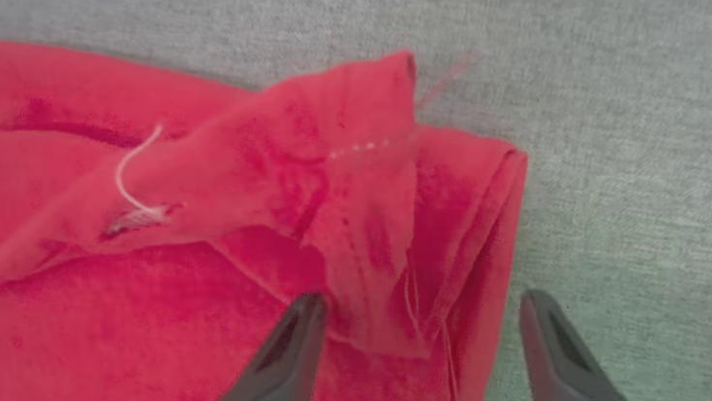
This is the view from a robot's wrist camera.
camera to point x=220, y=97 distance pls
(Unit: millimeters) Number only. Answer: 129
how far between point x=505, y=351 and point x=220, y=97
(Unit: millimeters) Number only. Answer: 98
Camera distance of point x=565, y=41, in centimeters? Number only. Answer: 12.1
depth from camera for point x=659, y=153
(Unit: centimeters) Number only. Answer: 11.2
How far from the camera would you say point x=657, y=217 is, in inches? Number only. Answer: 4.4
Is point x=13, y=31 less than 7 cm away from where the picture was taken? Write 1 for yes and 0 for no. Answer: 0
